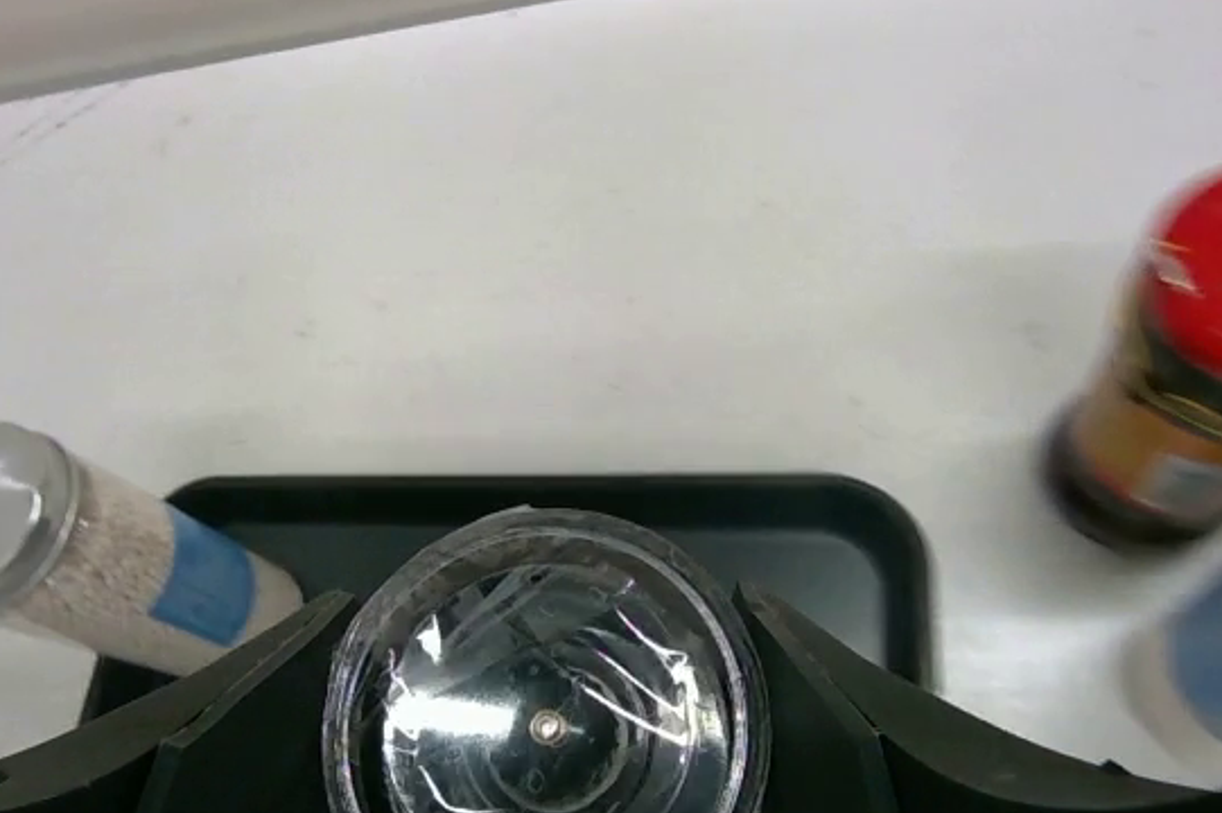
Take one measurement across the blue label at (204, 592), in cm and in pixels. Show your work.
Actual size ~ 3.8 cm
Edge pixels: (196, 633), (216, 533)
Size in pixels = sqrt((216 - 196)**2 + (633 - 533)**2) = 102 px
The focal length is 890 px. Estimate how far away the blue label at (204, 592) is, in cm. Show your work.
Depth = focal length * actual size / size in pixels = 890 * 3.8 / 102 = 33.2 cm
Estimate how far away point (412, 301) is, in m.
0.447
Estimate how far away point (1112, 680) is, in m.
0.305
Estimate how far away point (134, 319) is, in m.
0.491
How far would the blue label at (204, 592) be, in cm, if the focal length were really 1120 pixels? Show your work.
Depth = focal length * actual size / size in pixels = 1120 * 3.8 / 102 = 41.7 cm
